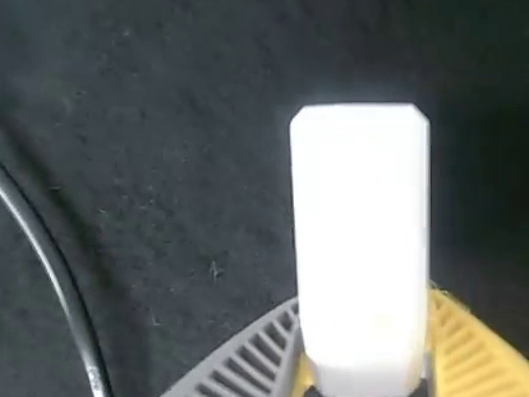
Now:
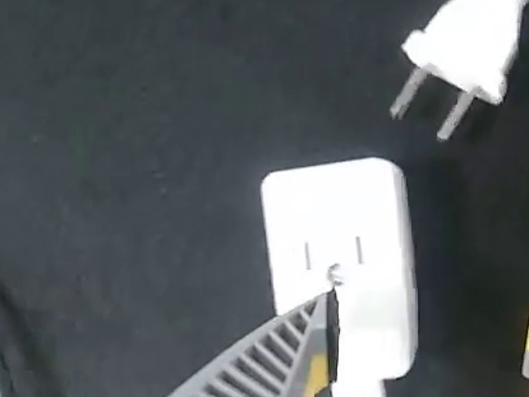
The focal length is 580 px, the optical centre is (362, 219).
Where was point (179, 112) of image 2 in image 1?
[288, 27]
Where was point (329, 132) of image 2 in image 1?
[464, 70]
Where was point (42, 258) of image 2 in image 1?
[119, 176]
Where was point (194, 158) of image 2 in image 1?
[302, 84]
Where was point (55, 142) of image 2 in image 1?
[135, 44]
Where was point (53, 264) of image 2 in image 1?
[131, 185]
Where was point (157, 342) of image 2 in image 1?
[248, 279]
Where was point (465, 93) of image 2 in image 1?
out of view
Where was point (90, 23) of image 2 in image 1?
out of view
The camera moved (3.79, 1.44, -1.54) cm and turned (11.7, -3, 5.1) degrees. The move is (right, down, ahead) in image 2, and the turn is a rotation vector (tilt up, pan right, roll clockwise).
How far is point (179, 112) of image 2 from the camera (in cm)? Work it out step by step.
Match in image 1: (288, 27)
Lens distortion: small
With the camera's turn undone = (288, 27) rotated by (-11.7, 3, -5.1) degrees = (310, 158)
Shift in x = 310 - 179 = 131 px
Pixels from centre = 310 - 362 = -52 px
Depth = (focal length × move right - pixels from centre × move ahead) / shift = (580 × 3.79 - (-52) × (-1.54)) / 131 = (2198.2 - 80.08) / 131 = 2118.12 / 131 = 16.2 cm
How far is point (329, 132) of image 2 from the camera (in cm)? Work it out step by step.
Match in image 1: (464, 70)
Lens distortion: small
With the camera's turn undone = (464, 70) rotated by (-11.7, 3, -5.1) degrees = (484, 181)
Shift in x = 484 - 329 = 155 px
Pixels from centre = 484 - 362 = 122 px
Depth = (focal length × move right - pixels from centre × move ahead) / shift = (580 × 3.79 - 122 × (-1.54)) / 155 = (2198.2 - (-187.88)) / 155 = 2386.08 / 155 = 15.4 cm
